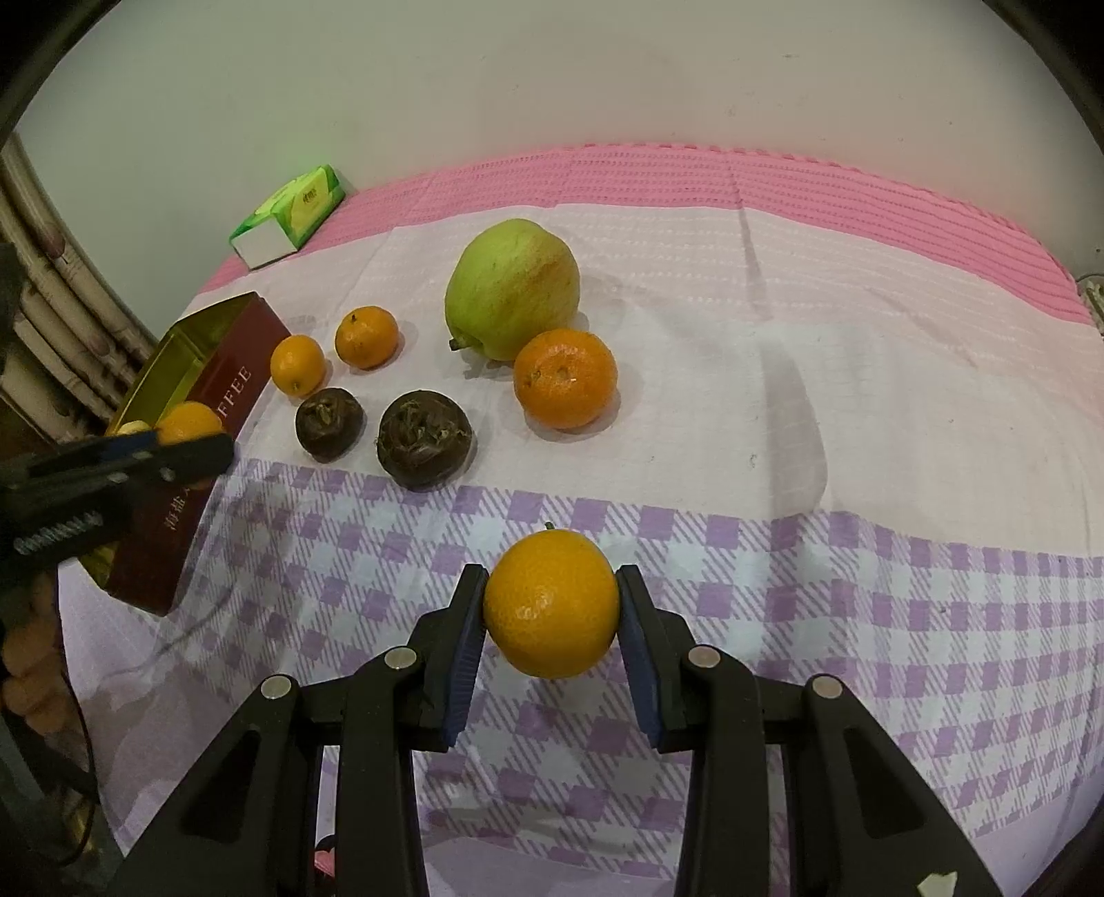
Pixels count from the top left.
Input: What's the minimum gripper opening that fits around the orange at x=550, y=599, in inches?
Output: ~1.4 in
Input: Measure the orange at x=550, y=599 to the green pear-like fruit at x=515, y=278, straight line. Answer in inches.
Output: ~5.0 in
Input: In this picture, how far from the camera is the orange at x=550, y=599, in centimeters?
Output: ~9.6 cm
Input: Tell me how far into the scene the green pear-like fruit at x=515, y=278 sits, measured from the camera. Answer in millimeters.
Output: ~162 mm
